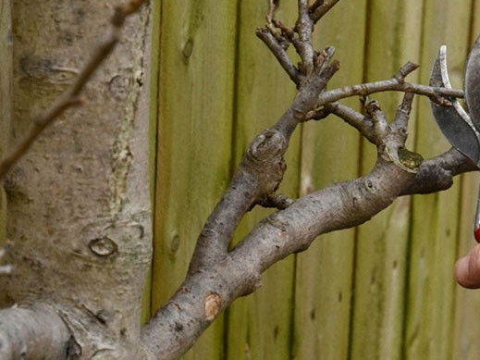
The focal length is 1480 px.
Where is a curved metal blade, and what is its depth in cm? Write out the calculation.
Pixel: (453, 115)
Opposite edges: (439, 47), (478, 167)
Size in pixels = √((478 − 439)² + (167 − 47)²) = 126 px
Physical size ≈ 7.0 cm
Depth = focal length × physical size / size in pixels = 1480 × 7.0 / 126 = 82.2 cm
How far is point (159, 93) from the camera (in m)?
0.948
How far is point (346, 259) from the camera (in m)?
1.114
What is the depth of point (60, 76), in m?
0.637
